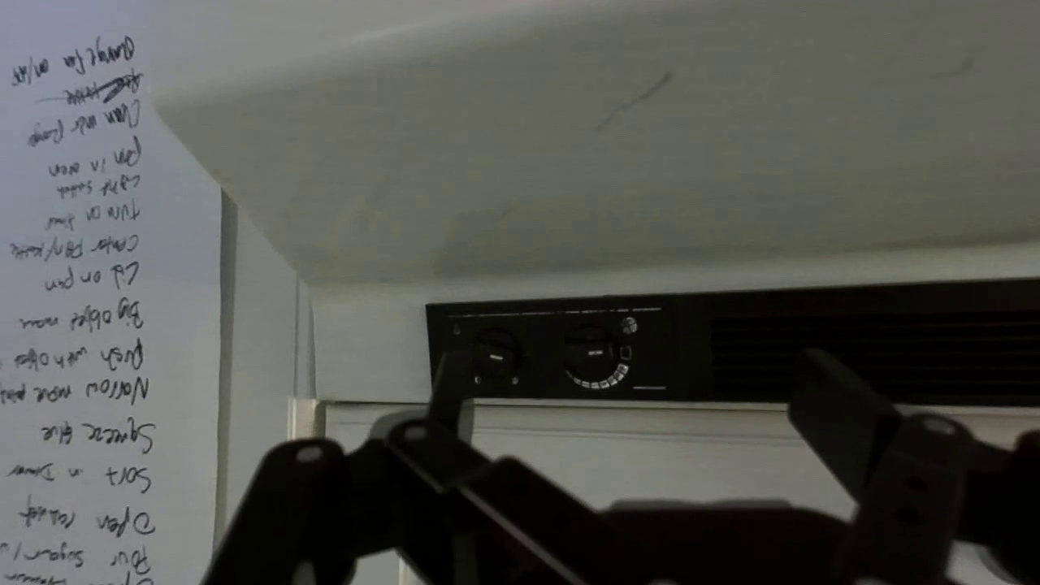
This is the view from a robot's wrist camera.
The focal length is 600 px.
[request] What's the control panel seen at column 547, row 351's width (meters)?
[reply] 0.049 meters
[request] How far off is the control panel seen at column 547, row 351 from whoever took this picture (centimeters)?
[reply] 29.8 centimeters
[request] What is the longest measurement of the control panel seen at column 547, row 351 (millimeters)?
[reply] 129 millimeters
